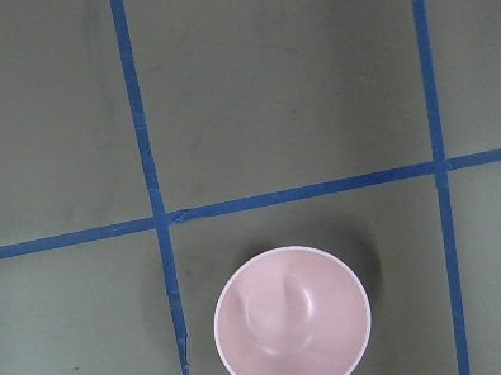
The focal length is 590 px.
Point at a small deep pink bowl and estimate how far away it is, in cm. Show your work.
Pixel: (292, 314)
Edge pixels: (214, 323), (369, 323)
Span in pixels = 369 - 214 = 155 px
Physical span ~ 11.7 cm
Depth = focal length * physical span / span in pixels = 590 * 11.7 / 155 = 44.5 cm
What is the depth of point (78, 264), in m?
0.48
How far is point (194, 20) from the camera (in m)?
0.46
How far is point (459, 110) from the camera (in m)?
0.48
